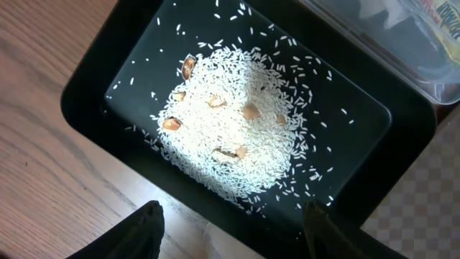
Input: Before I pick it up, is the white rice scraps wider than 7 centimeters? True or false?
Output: true
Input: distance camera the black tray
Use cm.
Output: 22.0
